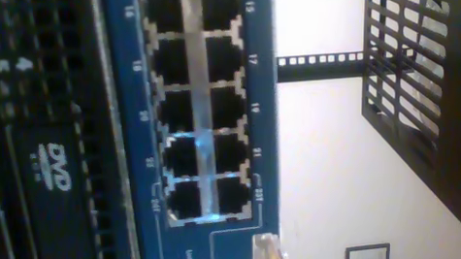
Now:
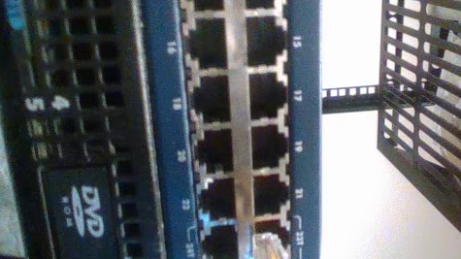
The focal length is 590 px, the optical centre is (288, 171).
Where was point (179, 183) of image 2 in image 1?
[142, 142]
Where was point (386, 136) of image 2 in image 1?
[370, 102]
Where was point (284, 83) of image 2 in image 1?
[240, 47]
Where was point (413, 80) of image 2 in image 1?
[395, 46]
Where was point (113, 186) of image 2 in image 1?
[77, 144]
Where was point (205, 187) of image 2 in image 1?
[168, 146]
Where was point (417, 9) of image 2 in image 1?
out of view
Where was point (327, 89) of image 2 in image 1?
[316, 56]
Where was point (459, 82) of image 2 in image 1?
[436, 49]
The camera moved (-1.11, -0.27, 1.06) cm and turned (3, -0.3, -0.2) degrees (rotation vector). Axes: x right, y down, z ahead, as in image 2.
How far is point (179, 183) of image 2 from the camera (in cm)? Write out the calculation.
Match in image 1: (142, 142)
Lens distortion: small
With the camera's turn undone = (142, 142) rotated by (-3, 0.3, 0.2) degrees = (145, 172)
Disparity in x = 145 − 179 = -34 px
Pixels from centre = 145 − 288 = -143 px
Depth = (focal length × move right − pixels from centre × move ahead) ÷ disparity = (590 × (-1.11) − (-143) × 1.06) ÷ (-34) = (-654.9 − (-151.58)) ÷ (-34) = -503.32 ÷ (-34) = 14.8 cm
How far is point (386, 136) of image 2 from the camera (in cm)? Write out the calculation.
Match in image 1: (370, 102)
Lens distortion: small
With the camera's turn undone = (370, 102) rotated by (-3, 0.3, 0.2) degrees = (373, 133)
Disparity in x = 373 − 386 = -13 px
Pixels from centre = 373 − 288 = 85 px
Depth = (focal length × move right − pixels from centre × move ahead) ÷ disparity = (590 × (-1.11) − 85 × 1.06) ÷ (-13) = (-654.9 − 90.1) ÷ (-13) = -745 ÷ (-13) = 57.3 cm
